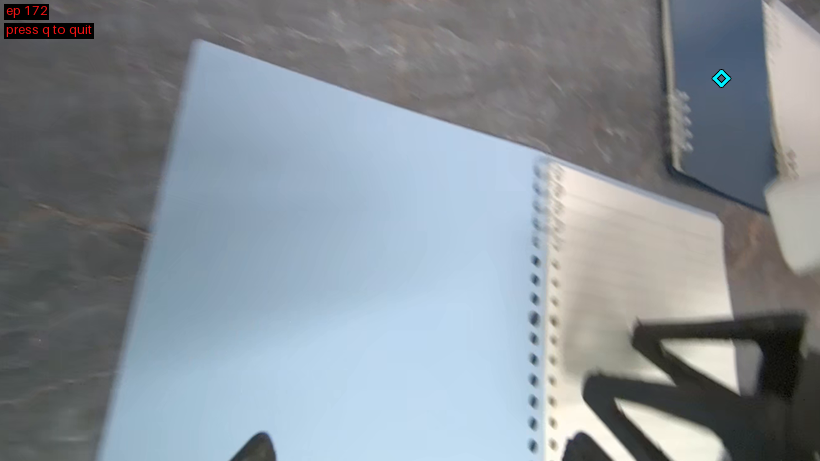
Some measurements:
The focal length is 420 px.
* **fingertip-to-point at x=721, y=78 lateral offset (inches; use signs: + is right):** 10.2
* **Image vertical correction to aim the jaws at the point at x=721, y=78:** up
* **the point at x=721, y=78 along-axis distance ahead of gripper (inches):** 12.1
